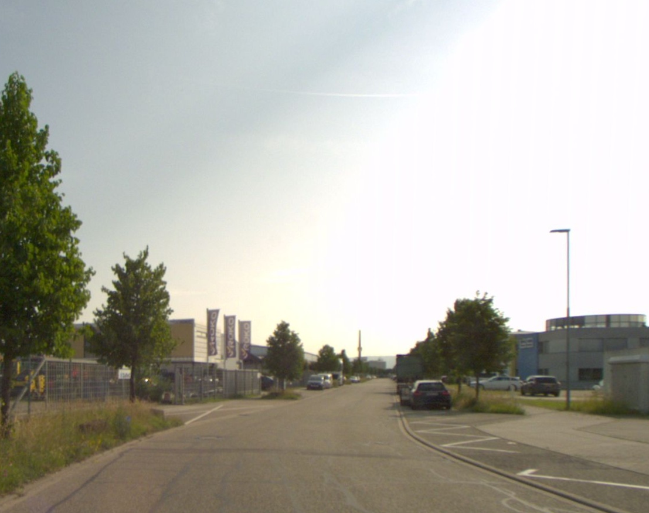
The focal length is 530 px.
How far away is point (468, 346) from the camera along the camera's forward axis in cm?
2800

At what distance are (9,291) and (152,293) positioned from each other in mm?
8193

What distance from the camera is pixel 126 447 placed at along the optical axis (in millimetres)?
10918

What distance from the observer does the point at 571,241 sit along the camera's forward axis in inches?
1115

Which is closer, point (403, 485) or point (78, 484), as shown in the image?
point (78, 484)

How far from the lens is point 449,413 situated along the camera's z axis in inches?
1044

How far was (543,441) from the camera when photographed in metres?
15.1

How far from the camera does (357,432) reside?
1666 cm

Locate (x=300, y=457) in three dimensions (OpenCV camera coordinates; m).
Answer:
(-0.46, 4.07, 10.87)

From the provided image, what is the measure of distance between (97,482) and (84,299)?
3.26m

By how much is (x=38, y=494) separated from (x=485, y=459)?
8867 millimetres

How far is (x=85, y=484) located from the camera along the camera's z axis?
23.3 feet

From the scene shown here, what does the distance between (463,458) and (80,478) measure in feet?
25.7

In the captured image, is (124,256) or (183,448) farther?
(124,256)

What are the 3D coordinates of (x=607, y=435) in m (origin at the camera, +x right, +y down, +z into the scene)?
(7.46, 5.03, 16.73)

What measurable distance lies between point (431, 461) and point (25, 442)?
8.07 metres

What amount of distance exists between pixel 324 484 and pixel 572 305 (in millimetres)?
22097

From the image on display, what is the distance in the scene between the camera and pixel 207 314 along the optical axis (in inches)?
1356

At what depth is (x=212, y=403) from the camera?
101ft

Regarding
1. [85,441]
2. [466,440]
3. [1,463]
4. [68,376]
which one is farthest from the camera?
[68,376]

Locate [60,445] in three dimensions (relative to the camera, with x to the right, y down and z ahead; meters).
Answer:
(-4.54, 3.17, 8.18)

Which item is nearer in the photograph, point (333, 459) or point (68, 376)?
point (333, 459)

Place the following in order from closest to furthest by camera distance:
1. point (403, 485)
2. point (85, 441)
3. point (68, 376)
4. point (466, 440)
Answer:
point (403, 485)
point (85, 441)
point (466, 440)
point (68, 376)
